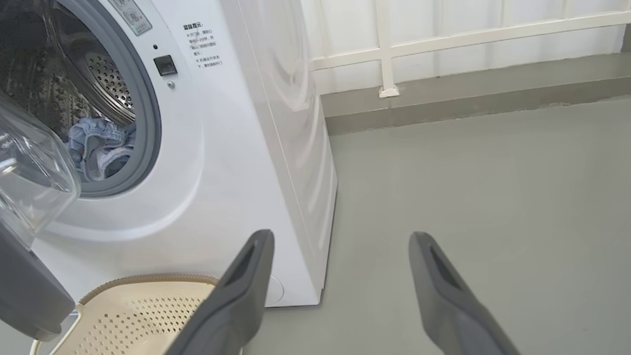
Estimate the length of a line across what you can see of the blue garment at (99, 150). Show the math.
Real size: about 9.3 cm
Endpoints: (98, 180), (102, 119)
Apparent size = sqrt((102 - 98)^2 + (180 - 119)^2) = 61 px
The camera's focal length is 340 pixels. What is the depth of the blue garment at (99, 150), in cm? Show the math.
Distance = focal length * real size / apparent size = 340 * 9.3 / 61 = 51.8 cm
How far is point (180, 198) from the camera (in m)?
0.497
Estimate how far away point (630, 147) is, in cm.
81.7
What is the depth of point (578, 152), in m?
0.848
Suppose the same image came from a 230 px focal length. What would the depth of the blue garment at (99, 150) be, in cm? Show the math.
Distance = focal length * real size / apparent size = 230 * 9.3 / 61 = 35.1 cm
